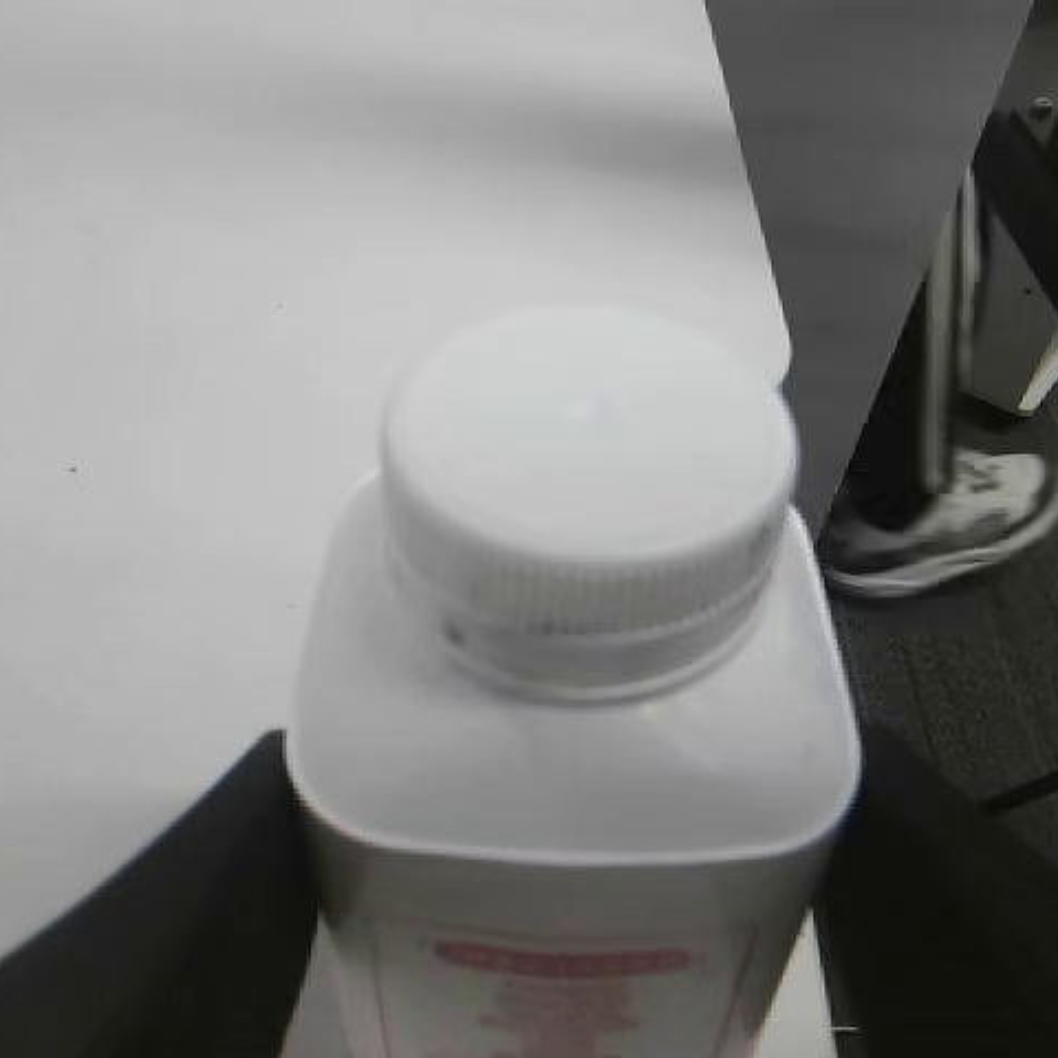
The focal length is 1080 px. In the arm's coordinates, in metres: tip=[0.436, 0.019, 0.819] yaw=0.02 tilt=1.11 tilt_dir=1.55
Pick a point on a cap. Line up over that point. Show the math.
Cap: at (589, 474)
Spot straight below the gripper: (575, 813)
Offset right in the picture ≈ -0.003 m
Offset up in the picture ≈ 0.009 m
Picture right, in the arm's axes = (cos(yaw), sin(yaw)) = (cos(0.02), sin(0.02)) = (1.000, 0.020)
Picture up, in the arm's axes = (-sin(yaw), cos(yaw)) = (-0.020, 1.000)
Move = offset right · picture right + offset up · picture up = -0.003 · (1.000, 0.020) + 0.009 · (-0.020, 1.000) = (-0.003, 0.009) m
Target = tip + move = (0.436, 0.019) + (-0.003, 0.009) = (0.433, 0.028) m
Length of the move = √((-0.003)² + 0.009²) = 0.009 m
Lined up before moving (within 0.02 m)? 0.009 < 0.02, so yes
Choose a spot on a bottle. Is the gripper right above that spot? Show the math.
Bottle: at (576, 761)
Spot straight below the gripper: (575, 813)
Offset right in the picture ≈ -0.002 m
Offset up in the picture ≈ -0.007 m, after correcting for the viewing angle (in raw pixels, the point is above the landing spot)
Picture right, in the arm's axes = (cos(yaw), sin(yaw)) = (cos(0.02), sin(0.02)) = (1.000, 0.020)
Picture up, in the arm's axes = (-sin(yaw), cos(yaw)) = (-0.020, 1.000)
Move = offset right · picture right + offset up · picture up = -0.002 · (1.000, 0.020) + (-0.007) · (-0.020, 1.000) = (-0.002, -0.007) m
Target = tip + move = (0.436, 0.019) + (-0.002, -0.007) = (0.434, 0.012) m
Length of the move = √((-0.002)² + (-0.007)²) = 0.007 m
Lined up (within 0.02 m)? 0.007 < 0.02, so yes
